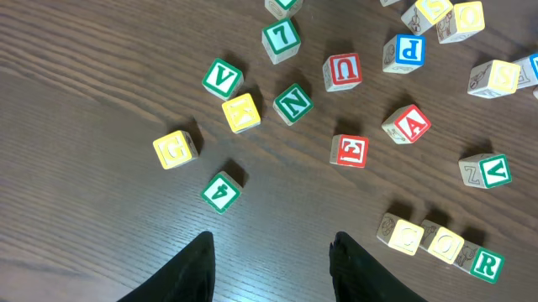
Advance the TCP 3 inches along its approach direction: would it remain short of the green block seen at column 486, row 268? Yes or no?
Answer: Yes
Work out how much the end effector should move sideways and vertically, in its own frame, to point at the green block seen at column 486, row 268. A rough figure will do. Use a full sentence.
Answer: Aligning the claw with the green block seen at column 486, row 268 in the gripper frame takes 9 inches to the right and 6 inches down.
